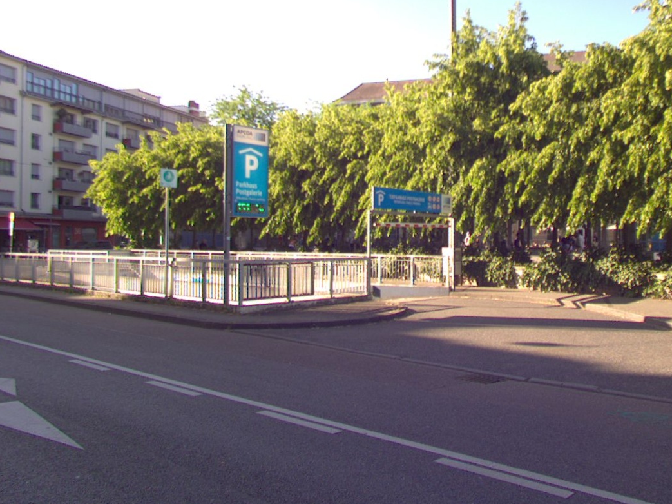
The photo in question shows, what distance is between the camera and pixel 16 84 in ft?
205

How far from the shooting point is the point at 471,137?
19.7 m

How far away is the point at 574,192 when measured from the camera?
52.6ft

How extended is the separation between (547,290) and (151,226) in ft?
79.6

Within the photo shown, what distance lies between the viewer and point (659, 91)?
1412 cm

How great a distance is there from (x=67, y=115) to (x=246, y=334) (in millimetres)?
64034

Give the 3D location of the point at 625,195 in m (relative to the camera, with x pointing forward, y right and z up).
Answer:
(15.52, 7.28, 1.37)

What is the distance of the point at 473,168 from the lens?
18103 millimetres

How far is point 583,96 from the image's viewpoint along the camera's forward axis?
1685 cm

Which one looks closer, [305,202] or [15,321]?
[15,321]

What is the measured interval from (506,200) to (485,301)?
116 inches

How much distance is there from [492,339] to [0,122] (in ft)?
202

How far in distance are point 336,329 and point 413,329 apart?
142cm

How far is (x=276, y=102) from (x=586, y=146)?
4091cm

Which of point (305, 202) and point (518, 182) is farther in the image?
point (305, 202)

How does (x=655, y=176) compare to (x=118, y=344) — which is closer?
(x=118, y=344)

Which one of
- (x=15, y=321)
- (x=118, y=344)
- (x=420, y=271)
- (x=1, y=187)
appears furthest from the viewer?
(x=1, y=187)

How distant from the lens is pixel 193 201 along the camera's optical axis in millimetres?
33899

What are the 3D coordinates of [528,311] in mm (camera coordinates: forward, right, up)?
(14022, 4279, -1286)

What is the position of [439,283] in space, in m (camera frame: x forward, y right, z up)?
(22.79, 3.74, -1.07)

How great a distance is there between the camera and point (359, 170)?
26.0 m

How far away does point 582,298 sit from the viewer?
15946mm

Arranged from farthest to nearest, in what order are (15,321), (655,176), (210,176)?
(210,176)
(655,176)
(15,321)
